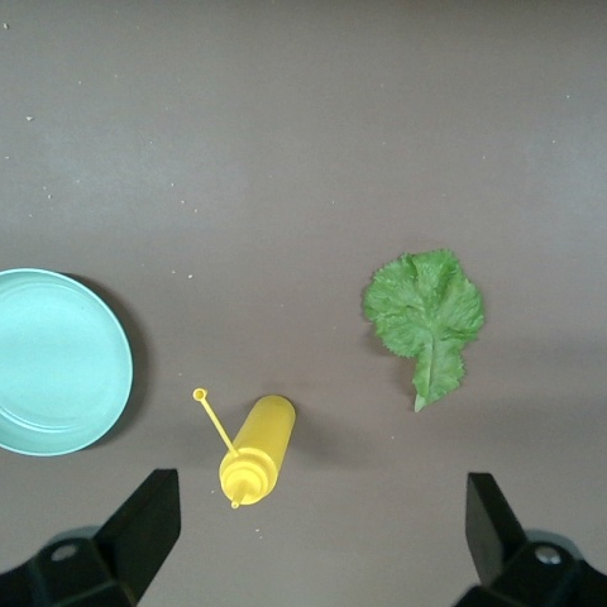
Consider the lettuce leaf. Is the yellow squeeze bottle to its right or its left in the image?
left
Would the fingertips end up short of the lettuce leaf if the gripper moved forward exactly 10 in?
yep
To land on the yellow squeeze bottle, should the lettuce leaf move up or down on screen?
down
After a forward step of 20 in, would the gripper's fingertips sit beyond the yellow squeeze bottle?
yep
